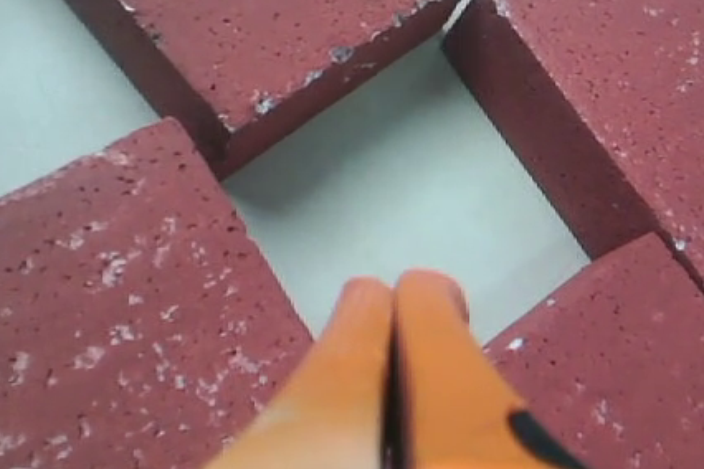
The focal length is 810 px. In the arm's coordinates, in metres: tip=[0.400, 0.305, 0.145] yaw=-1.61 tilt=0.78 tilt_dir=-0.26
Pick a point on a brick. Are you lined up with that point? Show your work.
Brick: pixel (78, 345)
Spot straight below the gripper: (299, 393)
Error right in the image: about -0.056 m
Error up in the image: about 0.010 m
Image right, in the arm's axes = (cos(yaw), sin(yaw)) = (cos(-1.61), sin(-1.61)) = (-0.039, -0.999)
Image up, in the arm's axes = (-sin(yaw), cos(yaw)) = (0.999, -0.039)
Move = error right * image right + error up * image up = -0.056 * (-0.039, -0.999) + 0.010 * (0.999, -0.039) = (0.012, 0.056) m
Goal = tip + move = (0.400, 0.305) + (0.012, 0.056) = (0.412, 0.361) m
Distance to move = sqrt(0.012^2 + 0.056^2) = 0.057 m
Lined up (within 0.02 m)? 0.057 >= 0.02, so no
